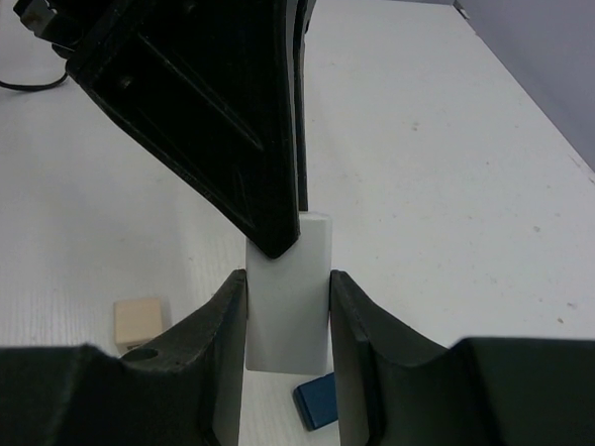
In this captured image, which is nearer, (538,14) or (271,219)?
(271,219)

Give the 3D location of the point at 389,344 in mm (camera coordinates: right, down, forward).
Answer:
(18, 24, 78)

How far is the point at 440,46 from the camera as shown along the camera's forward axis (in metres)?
0.622

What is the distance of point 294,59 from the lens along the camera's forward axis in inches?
4.81

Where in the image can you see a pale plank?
(288, 308)

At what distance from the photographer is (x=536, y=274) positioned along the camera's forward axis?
393 millimetres

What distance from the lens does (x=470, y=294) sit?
1.194 ft

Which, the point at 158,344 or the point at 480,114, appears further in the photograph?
the point at 480,114

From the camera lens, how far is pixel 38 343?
0.258 meters

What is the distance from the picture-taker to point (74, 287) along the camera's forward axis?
0.280 meters

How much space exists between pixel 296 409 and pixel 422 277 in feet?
0.541

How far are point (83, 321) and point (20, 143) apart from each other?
0.585 ft

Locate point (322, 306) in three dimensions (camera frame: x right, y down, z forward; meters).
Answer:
(0.009, 0.030, 0.142)

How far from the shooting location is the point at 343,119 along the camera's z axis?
0.459 metres

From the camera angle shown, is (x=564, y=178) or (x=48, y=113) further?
(x=564, y=178)

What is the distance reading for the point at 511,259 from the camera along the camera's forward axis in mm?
397

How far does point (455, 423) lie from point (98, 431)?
3.8cm
